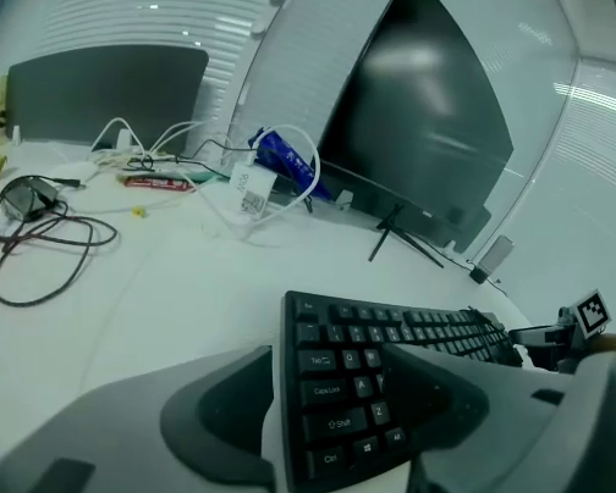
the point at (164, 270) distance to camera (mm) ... 153
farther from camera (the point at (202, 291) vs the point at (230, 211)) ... point at (230, 211)
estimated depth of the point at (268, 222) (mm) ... 292
